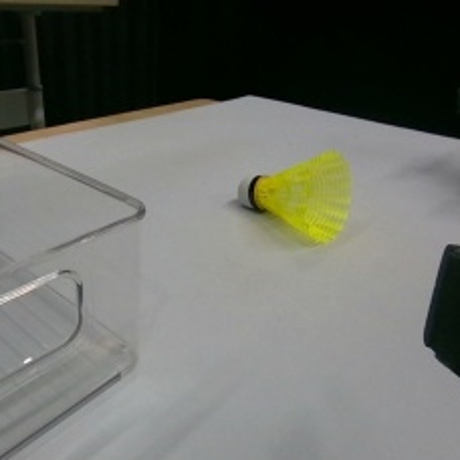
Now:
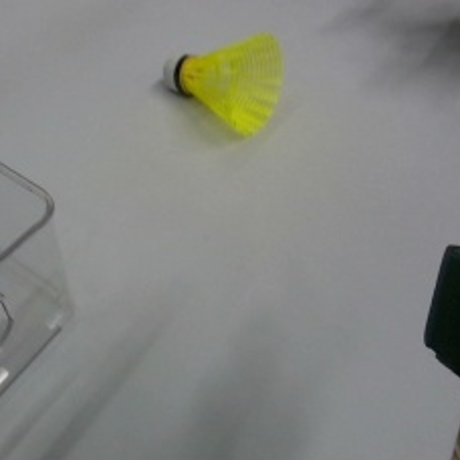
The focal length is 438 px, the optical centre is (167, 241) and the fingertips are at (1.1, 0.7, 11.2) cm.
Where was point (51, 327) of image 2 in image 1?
[110, 376]
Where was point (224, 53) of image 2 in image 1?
[295, 173]
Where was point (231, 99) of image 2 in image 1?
[302, 214]
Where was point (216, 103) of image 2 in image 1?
[288, 216]
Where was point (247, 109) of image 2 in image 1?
[317, 224]
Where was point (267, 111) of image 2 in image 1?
[337, 226]
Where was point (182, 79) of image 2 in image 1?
[256, 195]
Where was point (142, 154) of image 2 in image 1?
[215, 249]
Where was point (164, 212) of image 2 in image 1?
[235, 295]
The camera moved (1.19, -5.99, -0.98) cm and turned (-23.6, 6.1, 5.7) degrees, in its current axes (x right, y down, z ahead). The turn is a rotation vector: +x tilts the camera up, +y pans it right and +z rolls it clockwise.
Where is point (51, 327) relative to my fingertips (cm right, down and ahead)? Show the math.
Same point in image 1: (110, 376)
Lens distortion: small
With the camera's turn undone = (110, 376) rotated by (23.6, -6.1, -5.7) degrees = (69, 199)
Shift in y = 199 - 327 = -128 px
Pixels from centre = 199 - 241 = -42 px
Depth = (focal length · move down - pixels from centre · move ahead) / shift = (438 · (-5.99) - (-42) · (-0.98)) / (-128) = (-2623.62 - 41.16) / (-128) = -2664.78 / (-128) = 20.8 cm
Right of the camera = (x - centre x) · depth / focal length = (51 - 167) · 20.8 / 438 = -5.5 cm
Down from the camera = (y - centre y) · depth / focal length = (327 - 241) · 20.8 / 438 = 4.1 cm
Offset = (right, down, depth) - fingertips = (-5.5, 4.1, 20.8) - (1.1, 0.7, 11.2) = (-6.6, 3.4, 9.6) cm
If I closed now, would that point be between the fingertips? no
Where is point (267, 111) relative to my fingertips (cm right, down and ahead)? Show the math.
Same point in image 1: (337, 226)
Lens distortion: small
With the camera's turn undone = (337, 226) rotated by (23.6, -6.1, -5.7) degrees = (289, 19)
Shift in y = 19 - 111 = -92 px
Pixels from centre = 19 - 241 = -222 px
Depth = (focal length · move down - pixels from centre · move ahead) / shift = (438 · (-5.99) - (-222) · (-0.98)) / (-92) = (-2623.62 - 217.56) / (-92) = -2841.18 / (-92) = 30.9 cm
Right of the camera = (x - centre x) · depth / focal length = (267 - 167) · 30.9 / 438 = 7.1 cm
Down from the camera = (y - centre y) · depth / focal length = (111 - 241) · 30.9 / 438 = -9.2 cm
Offset = (right, down, depth) - fingertips = (7.1, -9.2, 30.9) - (1.1, 0.7, 11.2) = (6.0, -9.9, 19.7) cm
If I closed now, would that point be between the fingertips? no
